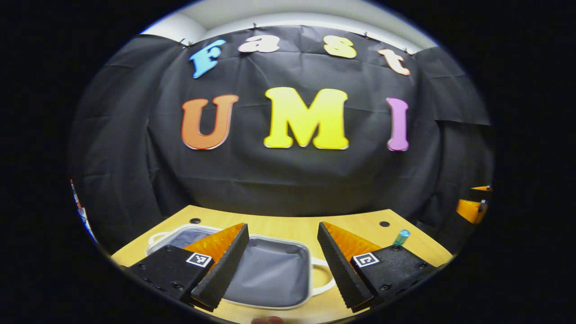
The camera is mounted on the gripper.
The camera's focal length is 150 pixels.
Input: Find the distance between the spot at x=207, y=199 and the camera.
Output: The camera is 0.625 metres from the spot at x=207, y=199.
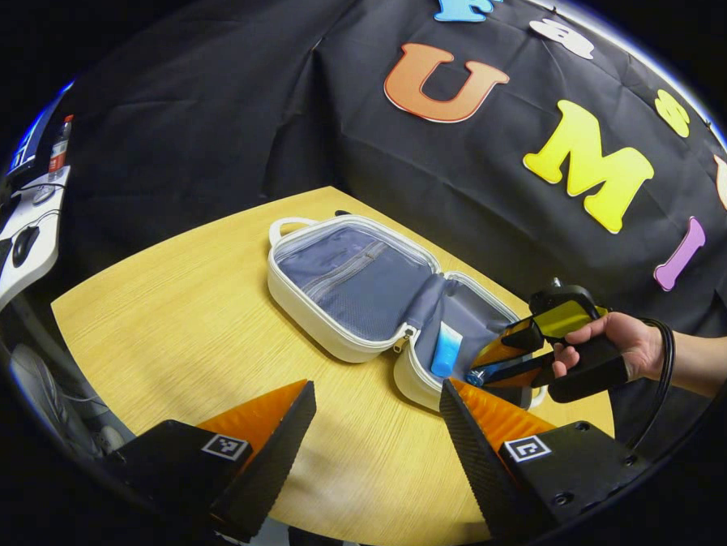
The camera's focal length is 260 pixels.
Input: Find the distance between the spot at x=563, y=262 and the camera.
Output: The camera is 0.556 metres from the spot at x=563, y=262.
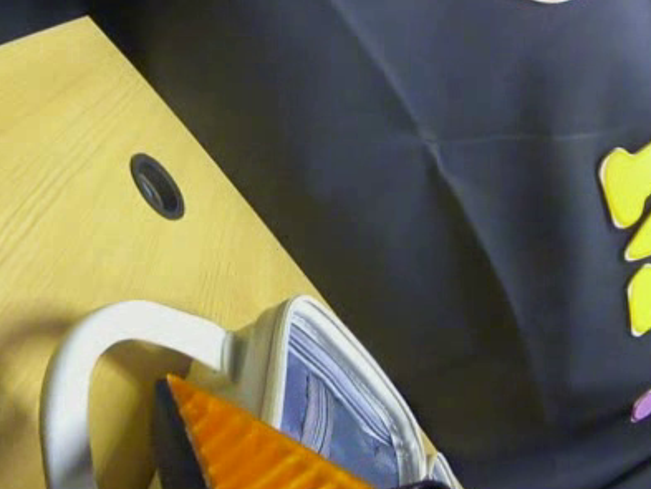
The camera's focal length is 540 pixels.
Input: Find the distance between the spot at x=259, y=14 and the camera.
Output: The camera is 0.399 metres from the spot at x=259, y=14.
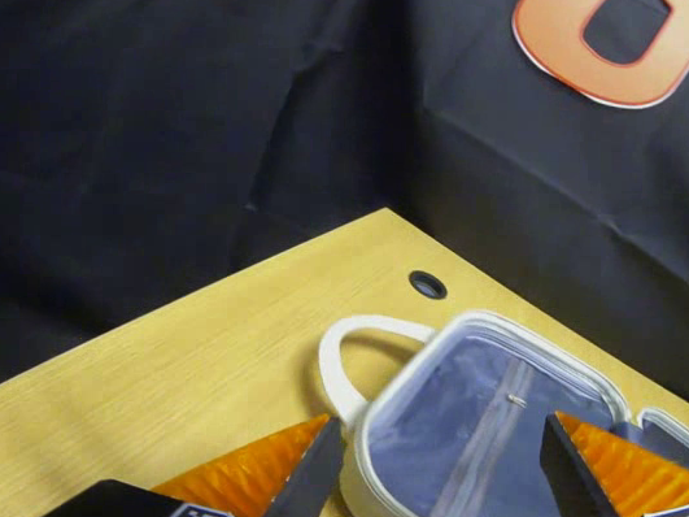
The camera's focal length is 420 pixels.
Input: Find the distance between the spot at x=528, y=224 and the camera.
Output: The camera is 0.545 metres from the spot at x=528, y=224.
